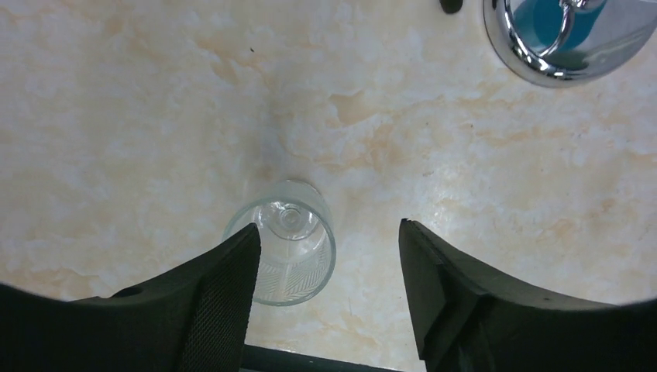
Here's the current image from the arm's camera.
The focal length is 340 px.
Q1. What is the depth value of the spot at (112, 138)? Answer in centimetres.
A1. 29.1 cm.

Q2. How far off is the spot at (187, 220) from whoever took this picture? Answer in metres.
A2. 0.305 m.

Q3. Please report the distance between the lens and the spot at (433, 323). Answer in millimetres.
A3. 99 mm.

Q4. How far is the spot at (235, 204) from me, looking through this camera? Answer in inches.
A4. 12.0 in.

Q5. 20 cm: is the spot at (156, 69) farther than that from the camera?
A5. Yes.

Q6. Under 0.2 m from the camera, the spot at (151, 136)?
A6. No.

